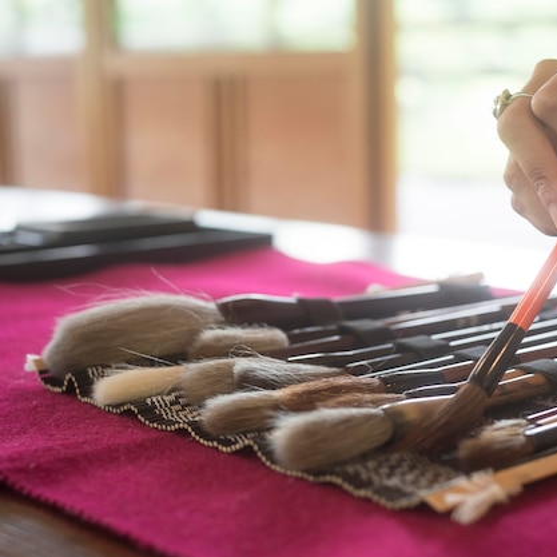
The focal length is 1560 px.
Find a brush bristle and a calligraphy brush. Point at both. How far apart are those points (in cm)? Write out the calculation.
Brush bristle: pixel (128, 331), depth ≈ 85.2 cm
Calligraphy brush: pixel (393, 416), depth ≈ 71.2 cm
Gap across the image ≈ 15.0 cm
Depth gap = 85.2 − 71.2 = 14.0 cm
Total distance = √(gap across the image² + depth gap²) = √(15.0² + 14.0²) = 20.5 cm
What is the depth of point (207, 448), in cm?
73.6
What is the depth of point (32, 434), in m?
0.766
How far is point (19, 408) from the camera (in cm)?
81.2
